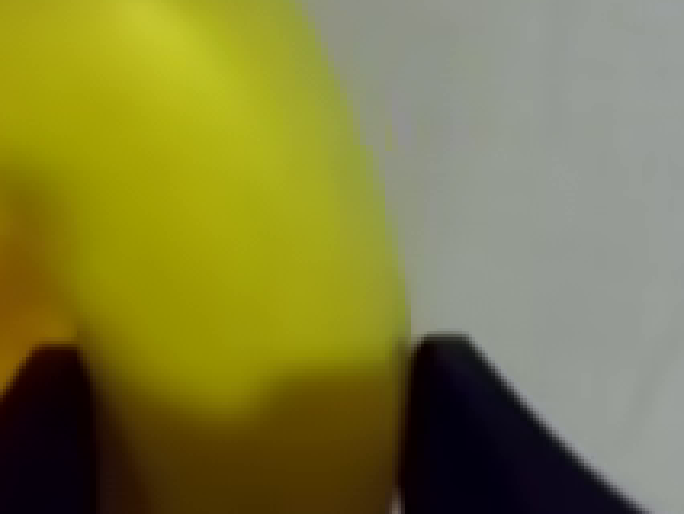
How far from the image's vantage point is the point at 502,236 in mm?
378

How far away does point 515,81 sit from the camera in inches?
14.77

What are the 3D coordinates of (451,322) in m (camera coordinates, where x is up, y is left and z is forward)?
(-0.020, -0.033, 0.378)

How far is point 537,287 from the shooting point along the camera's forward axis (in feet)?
1.248

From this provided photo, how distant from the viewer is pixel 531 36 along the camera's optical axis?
37.5 centimetres

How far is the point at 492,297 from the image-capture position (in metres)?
0.379

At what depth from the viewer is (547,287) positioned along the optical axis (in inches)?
14.99

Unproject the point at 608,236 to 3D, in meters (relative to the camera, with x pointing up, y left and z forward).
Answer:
(0.006, -0.083, 0.383)

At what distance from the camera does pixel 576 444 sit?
0.385 m

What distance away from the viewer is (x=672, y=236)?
38.5 centimetres

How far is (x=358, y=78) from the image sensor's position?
1.209 ft

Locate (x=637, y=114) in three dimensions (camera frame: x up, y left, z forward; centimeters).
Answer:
(4.4, -9.3, 38.1)
